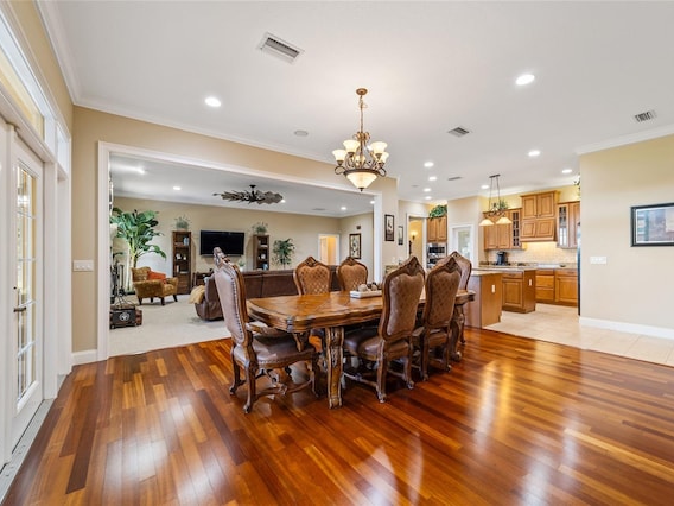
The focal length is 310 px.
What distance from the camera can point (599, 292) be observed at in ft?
14.9

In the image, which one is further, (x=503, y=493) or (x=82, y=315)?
(x=82, y=315)

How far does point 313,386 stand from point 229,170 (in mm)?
3160

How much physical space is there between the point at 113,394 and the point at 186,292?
23.8 feet

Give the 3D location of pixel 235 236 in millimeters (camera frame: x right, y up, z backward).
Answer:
(-3234, 519, -10103)

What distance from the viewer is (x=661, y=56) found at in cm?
242

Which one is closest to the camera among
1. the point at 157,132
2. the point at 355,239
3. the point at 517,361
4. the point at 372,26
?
the point at 372,26

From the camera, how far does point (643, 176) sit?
4.10m

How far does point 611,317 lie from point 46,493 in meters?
6.26

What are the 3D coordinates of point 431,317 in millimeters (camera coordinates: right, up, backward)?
(863, -585, -2728)

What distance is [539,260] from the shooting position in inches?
293

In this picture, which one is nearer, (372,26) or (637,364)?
(372,26)

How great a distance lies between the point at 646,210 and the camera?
407 cm

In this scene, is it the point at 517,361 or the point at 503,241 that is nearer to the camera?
the point at 517,361

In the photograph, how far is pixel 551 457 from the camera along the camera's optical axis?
5.50ft

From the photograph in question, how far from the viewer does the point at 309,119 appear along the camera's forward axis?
3771 mm

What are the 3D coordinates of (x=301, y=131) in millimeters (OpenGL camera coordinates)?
(-452, 1629, -4134)

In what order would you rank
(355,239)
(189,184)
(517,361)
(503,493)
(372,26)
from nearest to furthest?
1. (503,493)
2. (372,26)
3. (517,361)
4. (189,184)
5. (355,239)

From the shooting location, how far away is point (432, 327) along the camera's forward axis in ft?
9.11

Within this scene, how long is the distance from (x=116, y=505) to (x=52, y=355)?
1.73 m

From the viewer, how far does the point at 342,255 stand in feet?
42.0

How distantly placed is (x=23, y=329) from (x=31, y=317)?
18cm

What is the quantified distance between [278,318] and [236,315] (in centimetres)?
32
